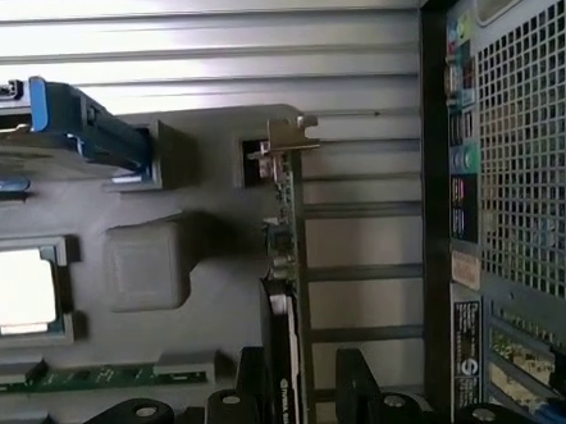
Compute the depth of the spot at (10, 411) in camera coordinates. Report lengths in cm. 30.5 cm
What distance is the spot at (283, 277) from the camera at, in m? 0.244 m
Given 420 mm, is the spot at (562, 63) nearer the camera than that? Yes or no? yes
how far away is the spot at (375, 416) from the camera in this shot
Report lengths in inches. 4.0 in
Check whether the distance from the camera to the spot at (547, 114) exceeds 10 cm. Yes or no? yes
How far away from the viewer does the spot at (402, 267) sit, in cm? 32.1 cm
